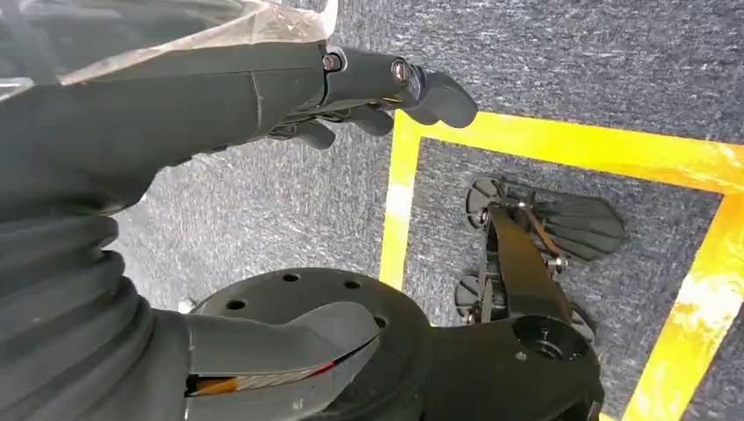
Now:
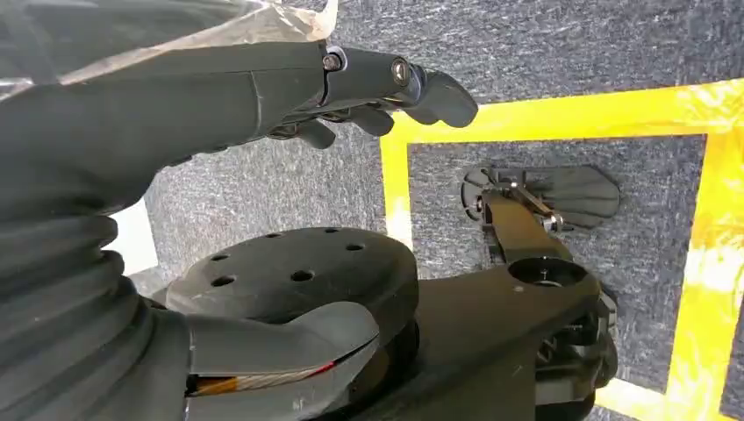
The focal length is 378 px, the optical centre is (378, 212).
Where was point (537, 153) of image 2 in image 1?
[550, 176]
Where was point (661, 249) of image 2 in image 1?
[650, 293]
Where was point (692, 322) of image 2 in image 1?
[662, 364]
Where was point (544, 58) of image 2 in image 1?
[579, 81]
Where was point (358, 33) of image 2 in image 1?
[391, 11]
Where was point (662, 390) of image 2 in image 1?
[618, 418]
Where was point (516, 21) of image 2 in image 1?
[559, 36]
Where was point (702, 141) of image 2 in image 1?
[717, 200]
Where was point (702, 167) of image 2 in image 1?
[710, 224]
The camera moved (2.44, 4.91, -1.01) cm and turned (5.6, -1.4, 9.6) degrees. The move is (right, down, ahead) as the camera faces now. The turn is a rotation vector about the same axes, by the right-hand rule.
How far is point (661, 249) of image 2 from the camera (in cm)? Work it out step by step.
Match in image 1: (650, 293)
Lens distortion: small
Without the rotation = (650, 293) rotated by (-5.6, 1.4, -9.6) degrees = (683, 285)
Parallax in y = 285 - 249 = 36 px
Pixels from centre = 285 - 212 = 73 px
Depth = (focal length * move down - pixels from centre * move ahead) / parallax = (378 * 4.91 - 73 * (-1.01)) / 36 = (1855.98 - (-73.73)) / 36 = 1929.71 / 36 = 53.6 cm
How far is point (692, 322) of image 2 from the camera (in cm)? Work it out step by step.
Match in image 1: (662, 364)
Lens distortion: small
Without the rotation = (662, 364) rotated by (-5.6, 1.4, -9.6) degrees = (715, 358)
Parallax in y = 358 - 322 = 36 px
Pixels from centre = 358 - 212 = 146 px
Depth = (focal length * move down - pixels from centre * move ahead) / parallax = (378 * 4.91 - 146 * (-1.01)) / 36 = (1855.98 - (-147.46)) / 36 = 2003.44 / 36 = 55.7 cm
